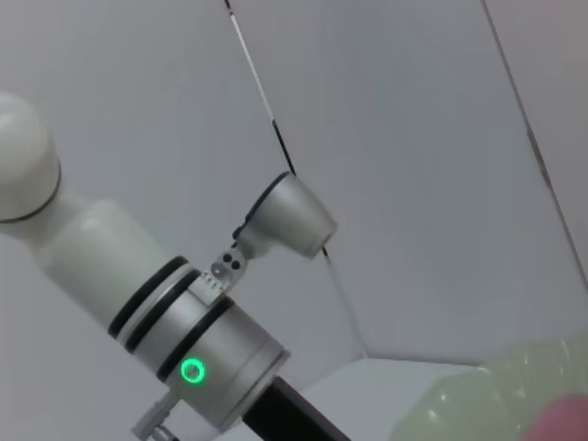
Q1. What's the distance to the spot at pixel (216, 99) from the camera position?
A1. 101.9 centimetres

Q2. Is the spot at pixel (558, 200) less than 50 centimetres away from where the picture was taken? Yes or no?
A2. No

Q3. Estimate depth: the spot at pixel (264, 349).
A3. 49.0 centimetres

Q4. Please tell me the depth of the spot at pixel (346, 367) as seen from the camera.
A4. 106.4 centimetres

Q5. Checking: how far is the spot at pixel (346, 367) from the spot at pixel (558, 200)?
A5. 43.4 centimetres

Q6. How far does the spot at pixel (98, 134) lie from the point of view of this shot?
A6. 96.5 centimetres

